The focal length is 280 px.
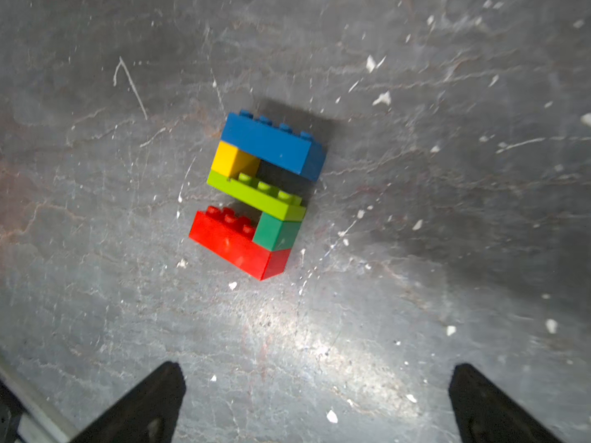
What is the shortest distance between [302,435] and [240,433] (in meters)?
0.052

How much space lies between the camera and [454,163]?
0.160 meters

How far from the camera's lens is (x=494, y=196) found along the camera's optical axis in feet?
0.496

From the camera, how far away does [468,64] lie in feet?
0.515

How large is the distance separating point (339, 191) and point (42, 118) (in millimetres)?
345

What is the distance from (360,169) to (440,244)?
6.8cm

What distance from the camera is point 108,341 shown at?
0.924 feet

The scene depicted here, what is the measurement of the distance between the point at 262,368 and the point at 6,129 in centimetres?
39.8

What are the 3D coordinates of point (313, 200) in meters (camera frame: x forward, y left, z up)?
(0.198, -0.014, 0.014)

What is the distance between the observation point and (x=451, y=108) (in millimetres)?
161

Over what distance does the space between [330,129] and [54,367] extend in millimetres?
358

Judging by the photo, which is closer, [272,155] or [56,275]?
[272,155]

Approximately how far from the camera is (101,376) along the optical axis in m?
0.285

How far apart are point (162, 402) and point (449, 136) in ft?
0.590

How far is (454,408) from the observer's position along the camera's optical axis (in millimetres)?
91

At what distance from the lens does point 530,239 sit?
0.472ft

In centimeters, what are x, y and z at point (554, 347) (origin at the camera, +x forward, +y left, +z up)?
(13.9, -14.1, -6.4)

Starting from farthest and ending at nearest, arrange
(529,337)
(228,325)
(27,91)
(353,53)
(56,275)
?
1. (27,91)
2. (56,275)
3. (228,325)
4. (353,53)
5. (529,337)

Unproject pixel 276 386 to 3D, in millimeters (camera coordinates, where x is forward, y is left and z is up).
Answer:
(209, 13, -113)

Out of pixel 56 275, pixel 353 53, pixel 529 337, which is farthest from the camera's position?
pixel 56 275

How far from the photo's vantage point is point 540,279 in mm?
142

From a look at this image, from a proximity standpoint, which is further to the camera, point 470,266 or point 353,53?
point 353,53
